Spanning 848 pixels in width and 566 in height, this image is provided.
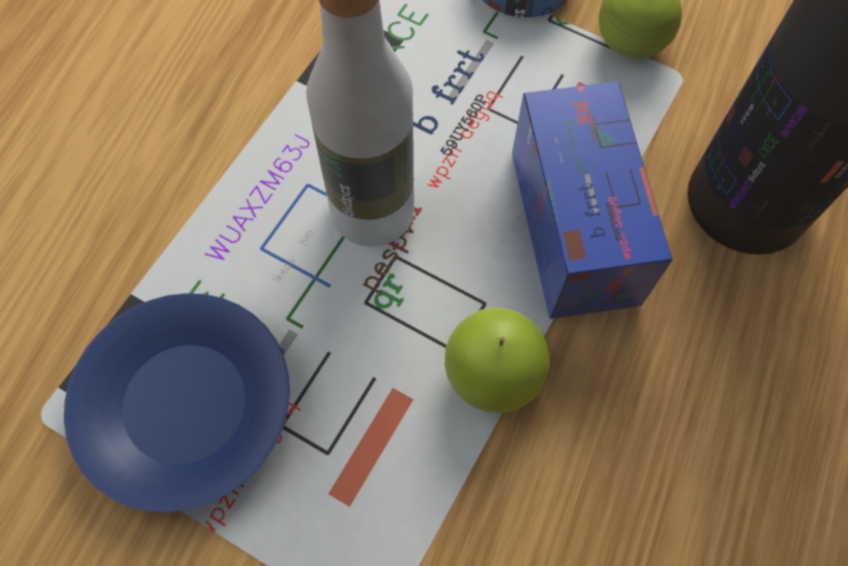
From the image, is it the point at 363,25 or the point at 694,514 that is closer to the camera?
the point at 363,25

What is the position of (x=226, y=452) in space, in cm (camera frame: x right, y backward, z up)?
(-12.3, -51.0, -10.5)

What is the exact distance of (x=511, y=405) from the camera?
49.3cm

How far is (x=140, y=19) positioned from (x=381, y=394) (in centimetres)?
36.7

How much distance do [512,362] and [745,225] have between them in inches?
7.64

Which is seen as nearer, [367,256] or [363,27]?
[363,27]

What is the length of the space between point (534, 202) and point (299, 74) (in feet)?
0.722

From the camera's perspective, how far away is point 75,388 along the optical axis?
0.514 meters

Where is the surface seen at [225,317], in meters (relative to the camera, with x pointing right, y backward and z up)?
(-0.130, -0.537, -0.023)

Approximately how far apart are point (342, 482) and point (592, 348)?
7.31 inches

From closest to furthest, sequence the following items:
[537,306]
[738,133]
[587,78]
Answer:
[738,133] < [537,306] < [587,78]

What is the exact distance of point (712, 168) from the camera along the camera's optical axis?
1.784 ft

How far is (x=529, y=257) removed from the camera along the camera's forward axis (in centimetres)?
57.2

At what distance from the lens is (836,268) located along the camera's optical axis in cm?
57.1

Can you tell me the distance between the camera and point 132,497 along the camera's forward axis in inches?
19.23

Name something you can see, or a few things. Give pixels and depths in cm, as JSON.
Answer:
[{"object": "plate", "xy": [177, 402], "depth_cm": 52.6}]

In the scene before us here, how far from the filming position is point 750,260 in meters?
0.574

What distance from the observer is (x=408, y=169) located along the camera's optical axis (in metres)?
0.512
